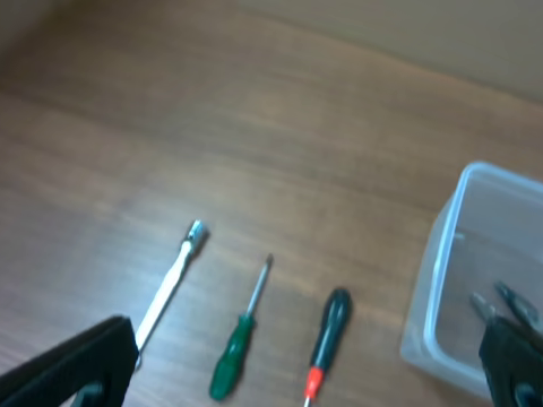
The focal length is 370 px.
**If a tool sweeps the green-handled screwdriver at (229,367) rightward in the camera image, does the green-handled screwdriver at (229,367) get closer to the black-handled screwdriver at (337,310)?**
yes

**If the black-handled screwdriver at (337,310) tows the green-handled screwdriver at (229,367) behind it, which way is the pair heading in the image, right or left?**
right

